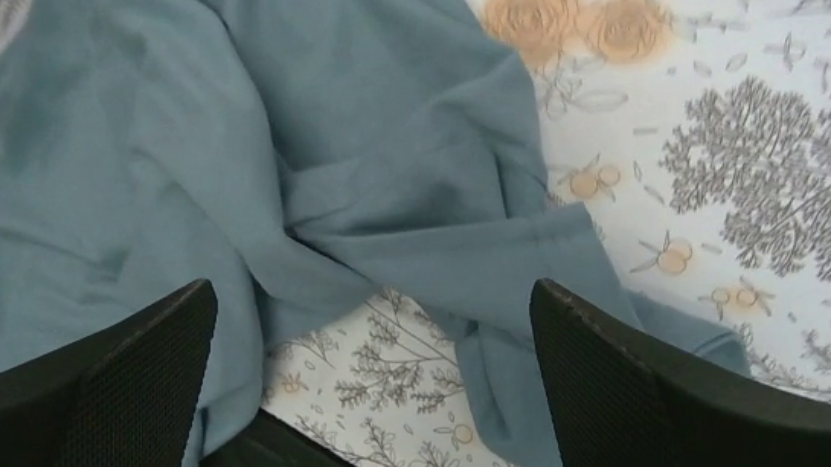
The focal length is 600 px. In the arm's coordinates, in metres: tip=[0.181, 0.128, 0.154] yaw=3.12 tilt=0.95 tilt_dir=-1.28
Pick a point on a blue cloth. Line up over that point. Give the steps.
Blue cloth: pixel (249, 92)
Going straight down, the gripper lands at: (467, 266)
Error right in the picture ≈ -0.093 m
Error up in the picture ≈ 0.073 m
Picture right, in the arm's axes = (cos(yaw), sin(yaw)) = (cos(3.12), sin(3.12)) = (-1.000, 0.022)
Picture up, in the arm's axes = (-sin(yaw), cos(yaw)) = (-0.022, -1.000)
Move = error right × picture right + error up × picture up = -0.093 × (-1.000, 0.022) + 0.073 × (-0.022, -1.000) = (0.091, -0.075) m
Goal = tip + move = (0.181, 0.128) + (0.091, -0.075) = (0.272, 0.053) m
Distance to move = √(0.091² + (-0.075)²) = 0.118 m
Lined up to begin with (within 0.02 m)? 0.118 ≥ 0.02, so no
